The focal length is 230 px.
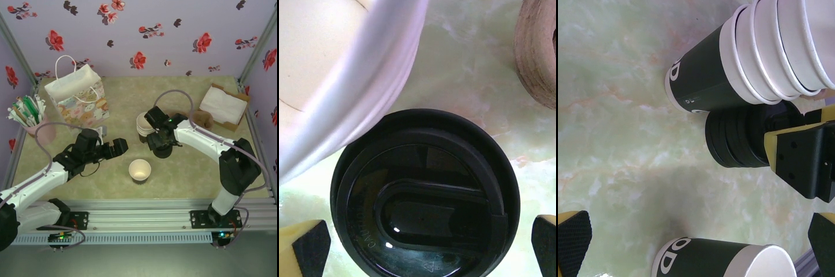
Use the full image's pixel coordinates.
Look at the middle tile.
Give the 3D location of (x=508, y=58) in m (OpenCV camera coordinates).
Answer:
(0.071, -0.062, 0.178)

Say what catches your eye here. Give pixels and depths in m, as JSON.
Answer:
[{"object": "top lid", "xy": [425, 196], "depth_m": 0.112}]

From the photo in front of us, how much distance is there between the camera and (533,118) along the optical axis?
18.5cm

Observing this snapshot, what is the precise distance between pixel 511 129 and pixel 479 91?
4.0cm

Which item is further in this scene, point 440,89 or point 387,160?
point 440,89

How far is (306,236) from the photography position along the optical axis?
8.0cm

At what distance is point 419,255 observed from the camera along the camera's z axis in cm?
11.7

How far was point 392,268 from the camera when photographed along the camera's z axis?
0.120m

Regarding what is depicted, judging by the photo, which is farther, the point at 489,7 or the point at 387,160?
the point at 489,7

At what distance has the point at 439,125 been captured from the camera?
0.116 meters

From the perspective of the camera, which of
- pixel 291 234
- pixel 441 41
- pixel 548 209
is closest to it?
pixel 291 234

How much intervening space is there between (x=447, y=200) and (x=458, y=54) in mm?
114

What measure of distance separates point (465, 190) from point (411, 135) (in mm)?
36

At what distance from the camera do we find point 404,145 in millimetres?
111

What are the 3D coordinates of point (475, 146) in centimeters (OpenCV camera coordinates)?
(2.9, 0.4, 11.5)

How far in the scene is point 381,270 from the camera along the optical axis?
0.396 ft

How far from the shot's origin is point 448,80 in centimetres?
17.6
